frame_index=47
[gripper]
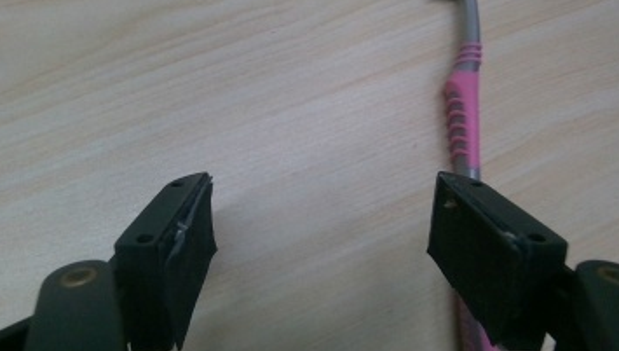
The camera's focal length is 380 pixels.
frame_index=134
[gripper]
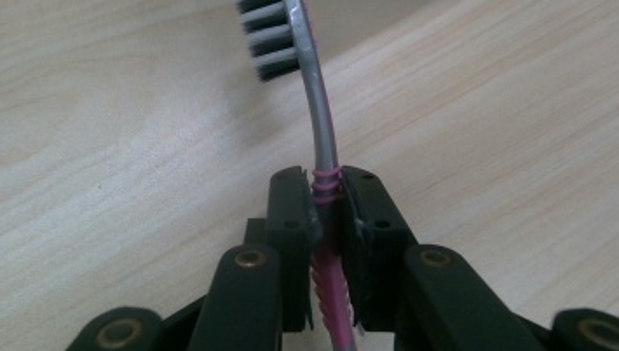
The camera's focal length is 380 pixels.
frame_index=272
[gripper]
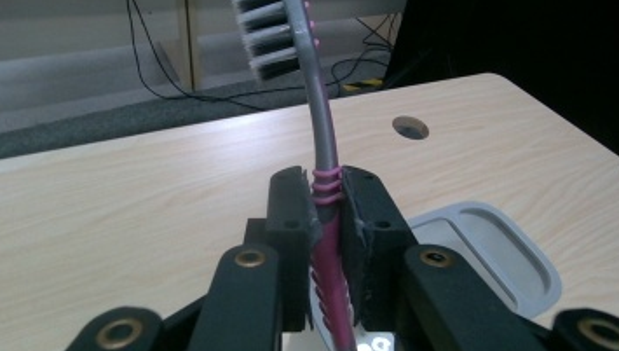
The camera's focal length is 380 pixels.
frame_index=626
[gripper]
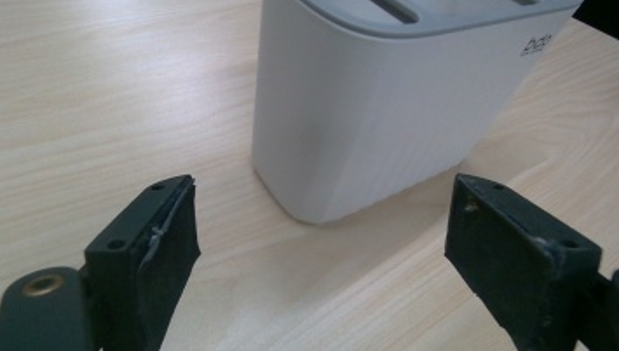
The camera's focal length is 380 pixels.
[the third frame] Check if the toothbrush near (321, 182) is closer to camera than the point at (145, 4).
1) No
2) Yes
2
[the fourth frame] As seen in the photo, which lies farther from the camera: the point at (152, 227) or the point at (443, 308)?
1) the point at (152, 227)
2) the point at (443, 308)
2
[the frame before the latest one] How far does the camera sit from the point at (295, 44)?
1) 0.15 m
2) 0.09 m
2
